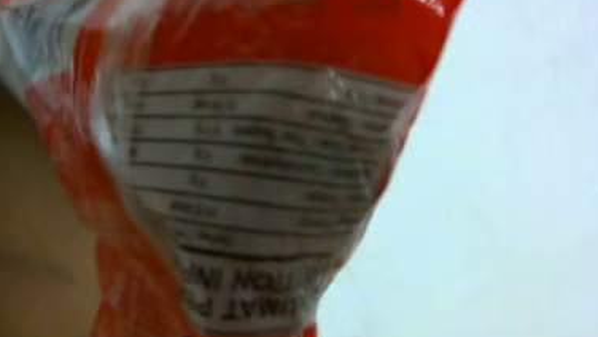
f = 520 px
How far back from the lens is the surface at (x=48, y=245)?
Its depth is about 31.2 cm.

How far back from the lens is the surface at (x=217, y=213)?
Its depth is about 7.1 cm.

How far back from the lens is the red wrapper at (x=226, y=140)?
Its depth is about 7.1 cm.

How far back from the lens is the surface at (x=220, y=105)?
Its depth is about 7.2 cm.

